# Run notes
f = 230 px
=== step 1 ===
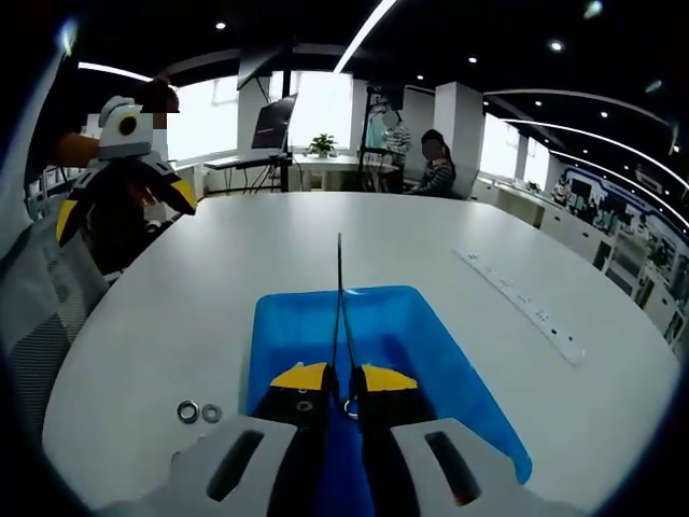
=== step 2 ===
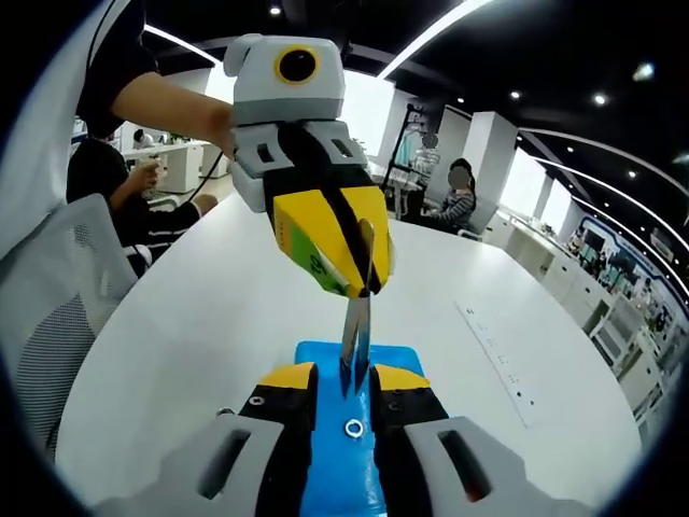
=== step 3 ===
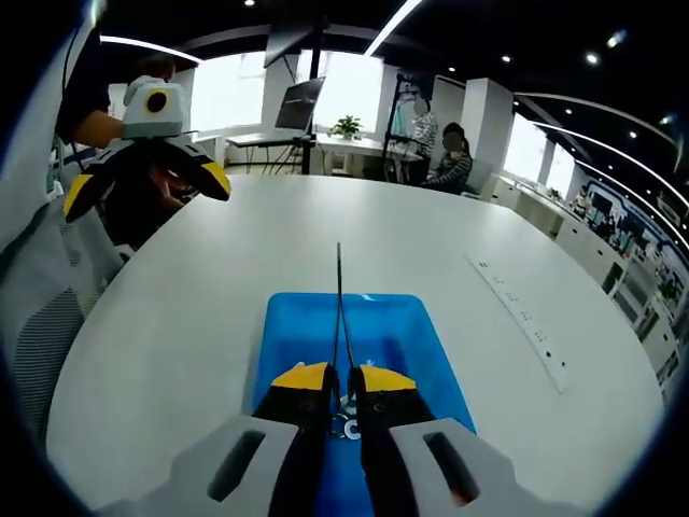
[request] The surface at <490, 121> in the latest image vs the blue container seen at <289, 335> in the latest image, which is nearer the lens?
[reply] the blue container seen at <289, 335> in the latest image
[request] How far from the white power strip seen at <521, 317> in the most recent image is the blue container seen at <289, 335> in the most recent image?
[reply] 30.6 centimetres
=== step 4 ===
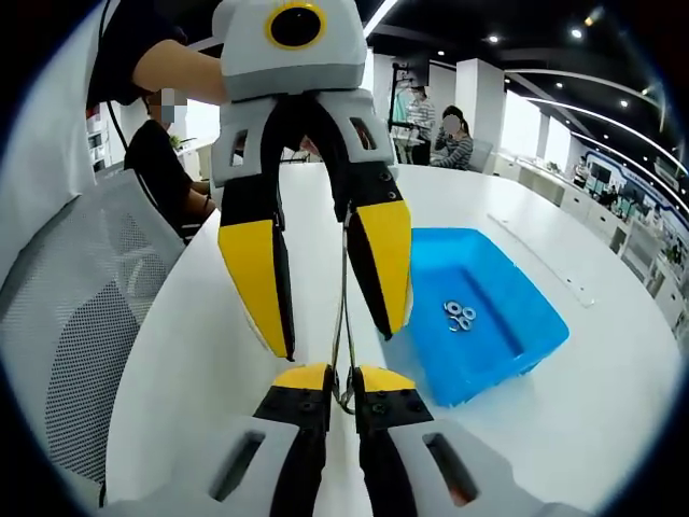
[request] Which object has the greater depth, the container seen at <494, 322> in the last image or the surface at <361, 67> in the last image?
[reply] the container seen at <494, 322> in the last image
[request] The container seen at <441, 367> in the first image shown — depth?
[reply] 12.9 centimetres
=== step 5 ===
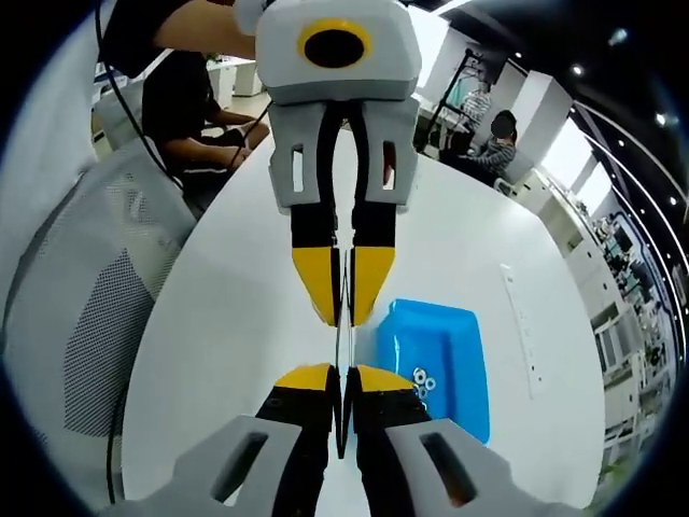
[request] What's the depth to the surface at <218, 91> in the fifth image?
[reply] 200.8 centimetres
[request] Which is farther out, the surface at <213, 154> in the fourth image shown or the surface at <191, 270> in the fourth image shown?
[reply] the surface at <191, 270> in the fourth image shown
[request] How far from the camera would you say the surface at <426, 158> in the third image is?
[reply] 216.7 centimetres
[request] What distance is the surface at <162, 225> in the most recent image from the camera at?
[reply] 23.5 centimetres
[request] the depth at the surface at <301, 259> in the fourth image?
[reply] 26.9 centimetres
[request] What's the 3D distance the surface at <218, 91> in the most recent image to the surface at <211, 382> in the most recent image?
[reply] 340.1 centimetres
